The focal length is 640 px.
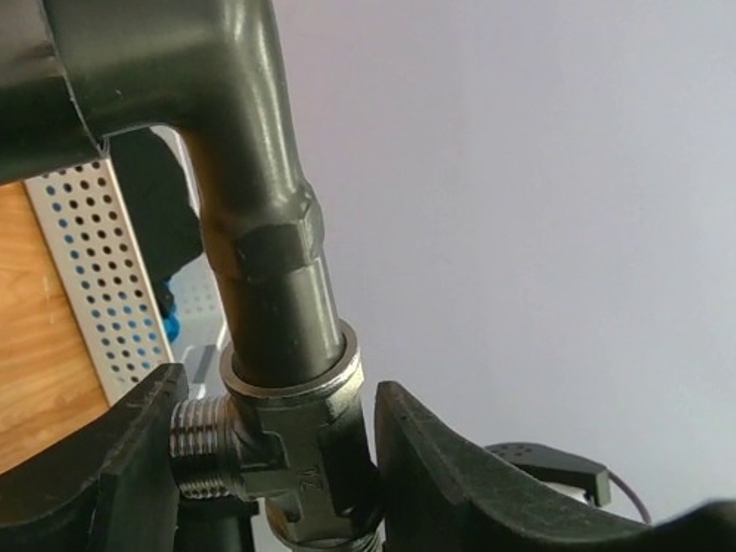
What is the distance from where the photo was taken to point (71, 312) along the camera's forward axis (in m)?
0.56

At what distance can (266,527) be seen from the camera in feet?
1.77

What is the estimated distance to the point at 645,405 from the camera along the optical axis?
867mm

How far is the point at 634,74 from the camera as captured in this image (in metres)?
0.86

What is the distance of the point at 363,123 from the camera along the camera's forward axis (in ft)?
2.89

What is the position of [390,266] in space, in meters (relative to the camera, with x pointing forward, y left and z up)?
(0.881, -0.027, 0.012)

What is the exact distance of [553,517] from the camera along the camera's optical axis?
0.07m

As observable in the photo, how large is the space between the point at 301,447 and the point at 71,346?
0.51 metres

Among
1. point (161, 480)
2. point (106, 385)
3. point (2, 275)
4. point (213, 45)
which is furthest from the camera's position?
point (106, 385)

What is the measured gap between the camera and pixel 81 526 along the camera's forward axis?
6.3cm

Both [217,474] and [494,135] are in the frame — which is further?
[494,135]

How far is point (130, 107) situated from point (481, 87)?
0.84m

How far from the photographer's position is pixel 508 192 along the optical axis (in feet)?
2.86

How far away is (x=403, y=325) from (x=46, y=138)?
0.81 metres

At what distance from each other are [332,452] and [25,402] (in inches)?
17.47

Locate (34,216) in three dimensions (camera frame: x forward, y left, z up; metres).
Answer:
(0.517, 0.287, 0.052)

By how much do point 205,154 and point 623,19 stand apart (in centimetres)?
89.8

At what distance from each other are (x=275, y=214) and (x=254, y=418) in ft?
0.12

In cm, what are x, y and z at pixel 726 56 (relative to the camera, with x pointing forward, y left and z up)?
(85.5, -43.7, 26.9)

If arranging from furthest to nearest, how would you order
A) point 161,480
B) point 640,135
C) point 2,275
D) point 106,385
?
point 640,135, point 106,385, point 2,275, point 161,480

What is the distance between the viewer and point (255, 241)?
9.5cm

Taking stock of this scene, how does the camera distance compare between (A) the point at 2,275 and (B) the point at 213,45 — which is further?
(A) the point at 2,275

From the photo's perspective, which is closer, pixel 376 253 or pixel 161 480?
pixel 161 480
